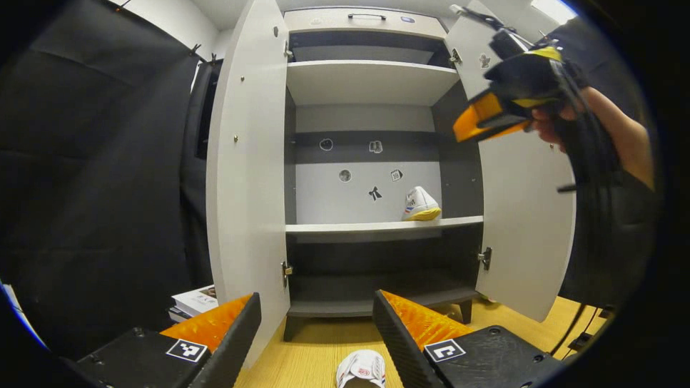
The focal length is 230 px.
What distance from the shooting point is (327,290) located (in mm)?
513

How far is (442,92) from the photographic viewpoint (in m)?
0.639

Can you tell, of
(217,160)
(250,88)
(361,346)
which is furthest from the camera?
(361,346)

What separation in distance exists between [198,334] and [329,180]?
2.115 ft

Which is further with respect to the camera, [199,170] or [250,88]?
[199,170]

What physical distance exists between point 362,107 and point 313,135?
0.203 m

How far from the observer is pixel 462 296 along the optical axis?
43.1cm

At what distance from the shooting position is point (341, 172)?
712 mm

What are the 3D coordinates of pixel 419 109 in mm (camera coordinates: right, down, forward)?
(279, -348, 751)

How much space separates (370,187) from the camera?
71.7 cm

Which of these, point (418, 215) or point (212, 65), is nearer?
point (418, 215)

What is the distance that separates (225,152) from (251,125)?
9.9cm

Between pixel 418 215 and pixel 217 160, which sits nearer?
pixel 217 160

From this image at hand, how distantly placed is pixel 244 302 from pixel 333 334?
0.459 metres

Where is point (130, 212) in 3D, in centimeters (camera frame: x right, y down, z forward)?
(-71.1, 6.7, 50.5)

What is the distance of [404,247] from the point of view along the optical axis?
0.696 metres

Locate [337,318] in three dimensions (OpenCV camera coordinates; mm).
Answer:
(-12, 392, 547)

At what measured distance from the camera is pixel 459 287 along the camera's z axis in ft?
1.583

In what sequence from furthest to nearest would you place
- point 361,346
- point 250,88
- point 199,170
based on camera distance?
1. point 199,170
2. point 361,346
3. point 250,88

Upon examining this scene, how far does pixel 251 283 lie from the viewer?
26.8 cm

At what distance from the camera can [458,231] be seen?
0.599 metres

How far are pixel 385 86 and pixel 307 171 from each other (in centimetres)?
39.1

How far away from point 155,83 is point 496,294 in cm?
136.2
